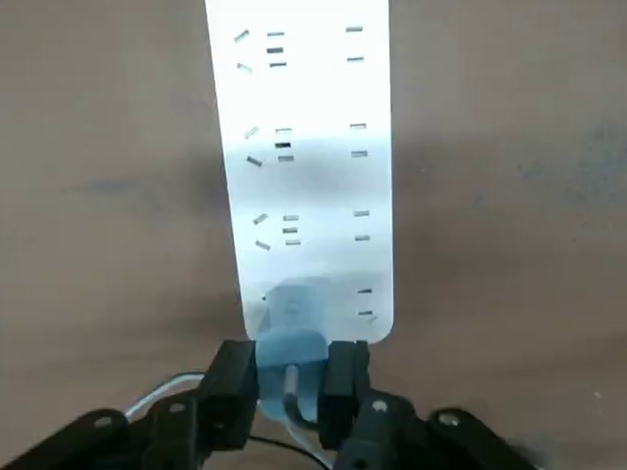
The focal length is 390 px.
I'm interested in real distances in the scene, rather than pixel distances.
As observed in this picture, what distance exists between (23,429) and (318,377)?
0.781 ft

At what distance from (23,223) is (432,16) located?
244mm

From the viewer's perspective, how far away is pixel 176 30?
190 millimetres

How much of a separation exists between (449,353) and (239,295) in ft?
0.44

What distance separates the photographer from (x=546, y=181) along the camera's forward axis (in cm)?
21.2

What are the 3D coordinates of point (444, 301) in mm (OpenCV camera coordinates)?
(78, 40, 229)

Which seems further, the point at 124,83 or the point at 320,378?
the point at 124,83

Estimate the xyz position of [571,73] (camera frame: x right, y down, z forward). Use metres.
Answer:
(0.133, -0.083, 0.197)

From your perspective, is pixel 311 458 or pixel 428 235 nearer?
pixel 428 235

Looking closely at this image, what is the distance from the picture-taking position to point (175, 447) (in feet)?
0.27

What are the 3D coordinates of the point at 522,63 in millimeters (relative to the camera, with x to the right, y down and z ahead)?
(107, -88, 196)

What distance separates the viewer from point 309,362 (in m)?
0.13

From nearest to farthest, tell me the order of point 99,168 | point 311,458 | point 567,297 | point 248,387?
1. point 248,387
2. point 99,168
3. point 567,297
4. point 311,458

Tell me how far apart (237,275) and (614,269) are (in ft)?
0.73

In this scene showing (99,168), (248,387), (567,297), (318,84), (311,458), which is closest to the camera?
(248,387)

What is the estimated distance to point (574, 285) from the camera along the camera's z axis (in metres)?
0.23

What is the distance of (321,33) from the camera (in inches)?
6.86

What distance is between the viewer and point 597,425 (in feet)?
0.83

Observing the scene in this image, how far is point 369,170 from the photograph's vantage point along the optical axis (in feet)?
0.61

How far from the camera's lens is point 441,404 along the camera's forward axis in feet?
0.81

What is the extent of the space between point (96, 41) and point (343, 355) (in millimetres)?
190

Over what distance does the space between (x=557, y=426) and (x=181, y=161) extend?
0.29 metres
